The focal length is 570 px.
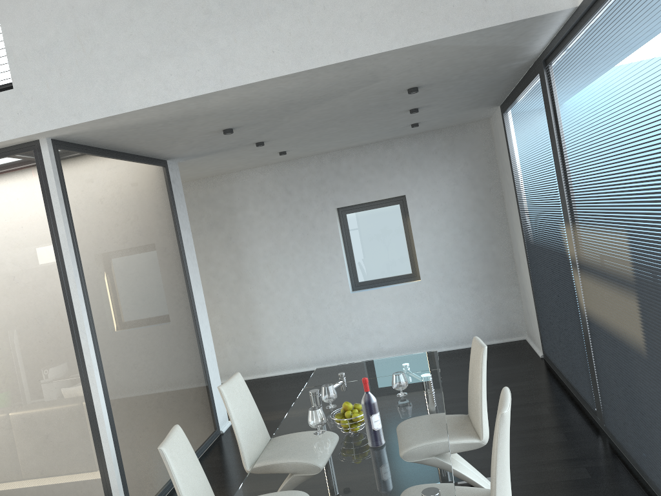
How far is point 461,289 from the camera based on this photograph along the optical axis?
23.2ft

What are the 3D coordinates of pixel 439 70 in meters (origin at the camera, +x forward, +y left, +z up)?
(3.88, -0.74, 1.21)

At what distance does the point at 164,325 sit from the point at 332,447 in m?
2.53

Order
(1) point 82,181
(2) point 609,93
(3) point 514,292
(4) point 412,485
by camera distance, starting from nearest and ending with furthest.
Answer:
(4) point 412,485, (2) point 609,93, (1) point 82,181, (3) point 514,292

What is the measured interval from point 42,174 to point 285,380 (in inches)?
166

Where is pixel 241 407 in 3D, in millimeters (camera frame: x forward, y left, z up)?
(3576, 554, -998)

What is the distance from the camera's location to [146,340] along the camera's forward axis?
453 centimetres

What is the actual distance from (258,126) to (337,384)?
2.16 m

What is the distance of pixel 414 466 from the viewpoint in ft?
7.95

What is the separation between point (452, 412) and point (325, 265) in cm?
284

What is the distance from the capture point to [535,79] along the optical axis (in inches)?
167

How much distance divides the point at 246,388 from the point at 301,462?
3.73 ft

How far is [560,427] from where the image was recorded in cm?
429

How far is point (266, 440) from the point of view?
12.3ft

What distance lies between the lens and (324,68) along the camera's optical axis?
3314 millimetres

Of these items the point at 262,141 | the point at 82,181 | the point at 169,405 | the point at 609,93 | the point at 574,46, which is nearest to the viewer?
the point at 609,93

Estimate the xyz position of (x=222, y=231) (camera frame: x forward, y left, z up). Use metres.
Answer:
(7.49, 1.41, 0.22)

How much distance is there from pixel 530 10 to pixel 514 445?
291 centimetres

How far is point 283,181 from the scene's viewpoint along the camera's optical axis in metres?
7.31

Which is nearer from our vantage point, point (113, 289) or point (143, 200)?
point (113, 289)

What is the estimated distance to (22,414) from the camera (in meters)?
3.88

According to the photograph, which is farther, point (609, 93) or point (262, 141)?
point (262, 141)

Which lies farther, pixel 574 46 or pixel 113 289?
pixel 113 289
